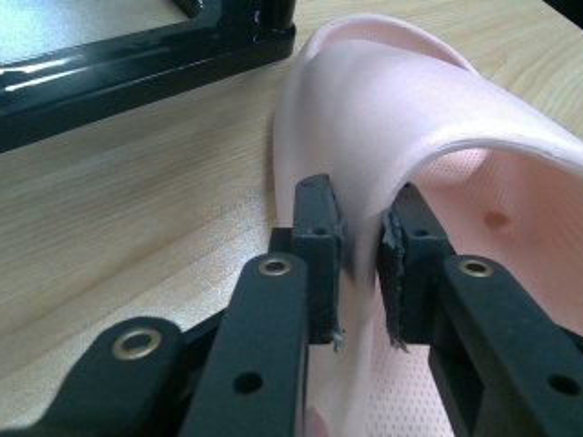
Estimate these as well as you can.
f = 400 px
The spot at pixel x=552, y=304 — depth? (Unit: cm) About 11.5 centimetres from the camera.
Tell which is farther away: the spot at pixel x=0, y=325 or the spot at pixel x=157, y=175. The spot at pixel x=157, y=175 is the farther one.
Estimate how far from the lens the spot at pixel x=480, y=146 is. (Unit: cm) It's roughly 8.2 centimetres from the lens.
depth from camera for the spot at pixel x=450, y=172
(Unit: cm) That's 16.7 centimetres.
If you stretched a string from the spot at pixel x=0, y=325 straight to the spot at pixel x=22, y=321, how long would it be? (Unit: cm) Straight line: 0.5 centimetres.
